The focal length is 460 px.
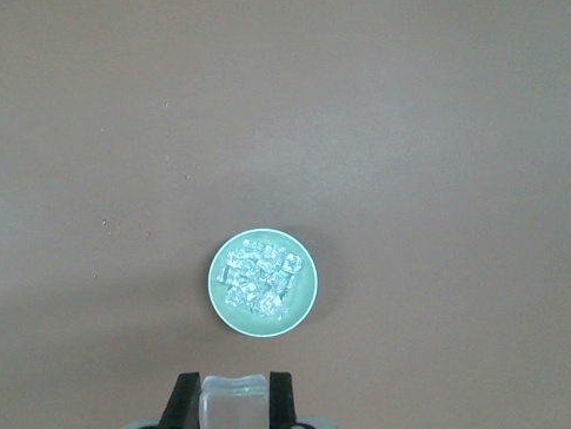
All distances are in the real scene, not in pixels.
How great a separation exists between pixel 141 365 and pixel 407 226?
0.407 m

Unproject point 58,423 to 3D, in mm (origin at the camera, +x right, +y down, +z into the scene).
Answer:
(-314, 288, 599)

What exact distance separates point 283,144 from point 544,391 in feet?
1.623

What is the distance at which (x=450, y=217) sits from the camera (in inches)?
24.49

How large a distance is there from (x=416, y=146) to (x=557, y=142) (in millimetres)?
191

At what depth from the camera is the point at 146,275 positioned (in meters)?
0.603

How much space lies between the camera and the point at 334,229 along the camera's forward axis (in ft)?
2.016

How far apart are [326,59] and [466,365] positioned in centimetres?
45.6

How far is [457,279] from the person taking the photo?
62.4 cm

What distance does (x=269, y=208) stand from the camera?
0.610m

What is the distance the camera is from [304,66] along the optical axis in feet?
2.004

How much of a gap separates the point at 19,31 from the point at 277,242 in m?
0.441

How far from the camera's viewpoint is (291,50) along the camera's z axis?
2.000 feet

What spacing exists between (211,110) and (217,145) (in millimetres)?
47

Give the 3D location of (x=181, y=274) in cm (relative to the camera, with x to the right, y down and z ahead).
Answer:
(-14.0, 8.0, 60.5)

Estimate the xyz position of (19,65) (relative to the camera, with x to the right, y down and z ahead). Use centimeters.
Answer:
(-35.4, -19.8, 59.2)

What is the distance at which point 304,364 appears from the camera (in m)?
0.615

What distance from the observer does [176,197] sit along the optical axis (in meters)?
0.604
